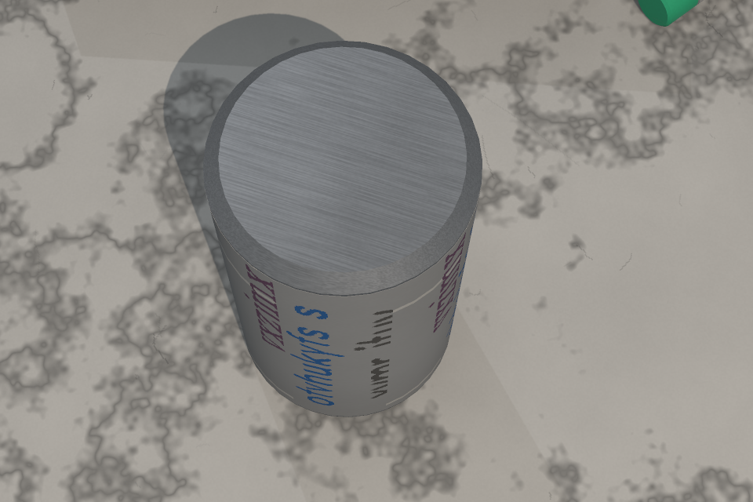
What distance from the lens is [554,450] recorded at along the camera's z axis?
0.411m

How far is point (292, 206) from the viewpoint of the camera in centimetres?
30.7

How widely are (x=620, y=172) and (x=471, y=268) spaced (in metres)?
0.061

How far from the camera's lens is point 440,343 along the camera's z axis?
0.388 metres

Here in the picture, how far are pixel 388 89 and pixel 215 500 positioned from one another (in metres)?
0.152

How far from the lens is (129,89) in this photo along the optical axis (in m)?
0.454

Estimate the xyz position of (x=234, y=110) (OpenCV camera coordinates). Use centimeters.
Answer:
(-3.3, -3.3, 31.5)

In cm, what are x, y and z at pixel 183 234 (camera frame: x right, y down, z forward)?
(-6.3, -0.5, 43.5)

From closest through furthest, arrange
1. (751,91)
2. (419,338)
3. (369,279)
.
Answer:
1. (369,279)
2. (419,338)
3. (751,91)

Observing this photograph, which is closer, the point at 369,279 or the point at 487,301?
the point at 369,279

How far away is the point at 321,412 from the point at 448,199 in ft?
0.402

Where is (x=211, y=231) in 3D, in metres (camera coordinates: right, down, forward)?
(-0.054, -0.006, 0.435)

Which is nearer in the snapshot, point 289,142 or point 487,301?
point 289,142

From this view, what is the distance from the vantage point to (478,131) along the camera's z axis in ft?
1.475

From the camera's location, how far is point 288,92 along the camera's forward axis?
317 mm

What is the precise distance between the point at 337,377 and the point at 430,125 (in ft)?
0.286

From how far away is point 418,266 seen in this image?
305 mm

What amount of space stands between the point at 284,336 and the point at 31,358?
0.113 meters

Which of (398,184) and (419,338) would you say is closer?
(398,184)

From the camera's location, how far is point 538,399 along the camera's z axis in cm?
41.6

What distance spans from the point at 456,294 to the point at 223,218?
0.082 m

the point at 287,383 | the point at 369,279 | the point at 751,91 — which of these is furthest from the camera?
the point at 751,91

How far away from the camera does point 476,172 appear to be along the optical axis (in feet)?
1.027
